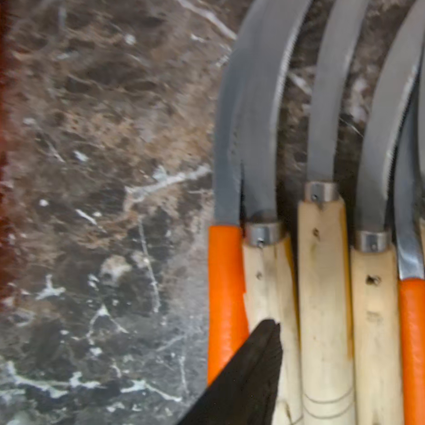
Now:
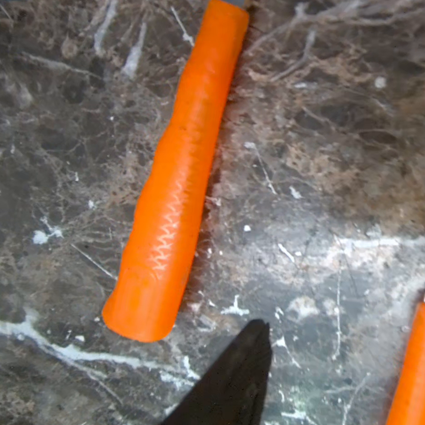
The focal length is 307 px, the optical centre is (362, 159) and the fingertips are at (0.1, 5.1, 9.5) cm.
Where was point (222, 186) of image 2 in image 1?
[11, 167]
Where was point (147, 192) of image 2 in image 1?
out of view
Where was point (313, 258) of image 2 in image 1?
[112, 215]
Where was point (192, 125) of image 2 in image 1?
out of view
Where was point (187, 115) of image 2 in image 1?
out of view
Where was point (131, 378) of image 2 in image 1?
out of view
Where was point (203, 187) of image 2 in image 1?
out of view
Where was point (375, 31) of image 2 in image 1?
out of view
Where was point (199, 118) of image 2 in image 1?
out of view
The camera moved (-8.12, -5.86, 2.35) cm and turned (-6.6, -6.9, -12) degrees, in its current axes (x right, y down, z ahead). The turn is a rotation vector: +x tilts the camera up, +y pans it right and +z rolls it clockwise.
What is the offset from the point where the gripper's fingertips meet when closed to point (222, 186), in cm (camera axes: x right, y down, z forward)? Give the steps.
Match in image 1: (11, 167)
Lens distortion: small
With the camera's turn undone = (11, 167) rotated by (6.6, 6.9, 12) degrees = (90, 71)
Disparity in x = 90 - 222 = -132 px
Pixels from centre = 90 - 362 = -272 px
Depth = (focal length × move right - pixels from centre × move ahead) / disparity = (307 × (-8.12) - (-272) × 2.35) / (-132) = (-2492.84 - (-639.2)) / (-132) = -1853.64 / (-132) = 14.0 cm
Right of the camera = (x - centre x) × depth / focal length = (222 - 362) × 14.0 / 307 = -6.4 cm
Down from the camera = (y - centre y) × depth / focal length = (186 - 159) × 14.0 / 307 = 1.2 cm
From the fingertips = (right, down, depth) - fingertips = (-6.4, 1.2, 14.0) - (0.1, 5.1, 9.5) = (-6.5, -3.9, 4.5) cm
Would the fingertips close on that exact spot? no
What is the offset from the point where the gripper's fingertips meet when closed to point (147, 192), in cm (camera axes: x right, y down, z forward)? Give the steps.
Match in image 1: out of view, so can't triangulate
Depth by eye ≈ 12.8 cm
Right of the camera = (x - centre x) × depth / focal length = (147 - 362) × 12.8 / 307 = -9.0 cm
Down from the camera = (y - centre y) × depth / focal length = (192 - 159) × 12.8 / 307 = 1.4 cm
From the fingertips = (right, down, depth) - fingertips = (-9.0, 1.4, 12.8) - (0.1, 5.1, 9.5) = (-9.1, -3.7, 3.3) cm
Would the fingertips close on that exact spot? no
